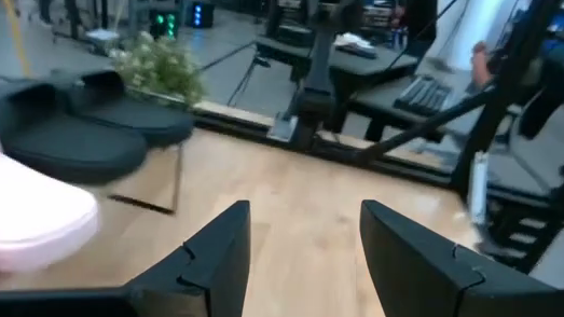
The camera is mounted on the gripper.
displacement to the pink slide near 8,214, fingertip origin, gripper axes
195 mm to the left, 67 mm down and 113 mm forward in the hand's frame.
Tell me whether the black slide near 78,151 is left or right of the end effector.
For the black slide near 78,151, it's left.
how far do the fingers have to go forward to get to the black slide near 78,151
About 213 mm, forward only.
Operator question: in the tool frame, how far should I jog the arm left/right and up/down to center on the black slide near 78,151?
Aligning the claw with the black slide near 78,151 in the end effector's frame takes 197 mm to the left and 58 mm down.
